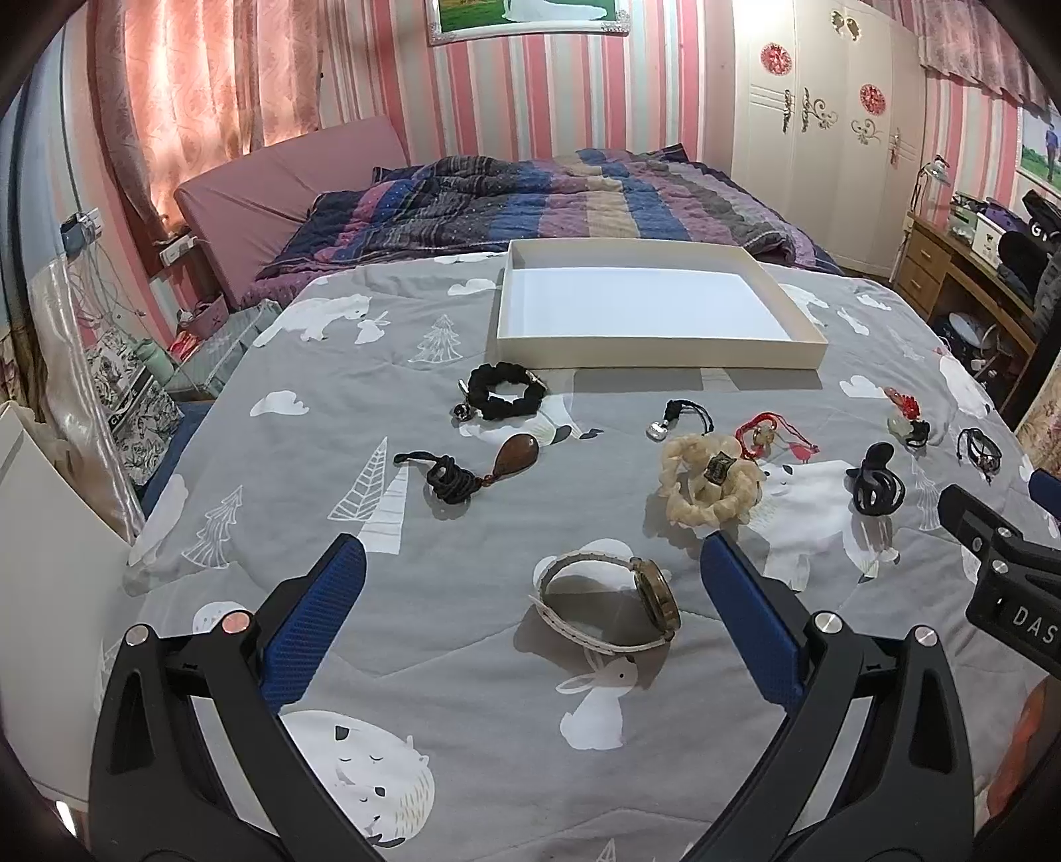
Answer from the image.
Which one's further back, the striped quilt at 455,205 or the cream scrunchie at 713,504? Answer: the striped quilt
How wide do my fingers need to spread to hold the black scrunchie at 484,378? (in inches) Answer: 2.4 inches
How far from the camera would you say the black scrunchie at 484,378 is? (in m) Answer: 0.337 metres
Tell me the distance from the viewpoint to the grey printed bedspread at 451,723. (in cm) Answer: 16.9 centimetres
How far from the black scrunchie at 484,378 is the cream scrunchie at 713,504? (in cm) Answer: 20.3 centimetres
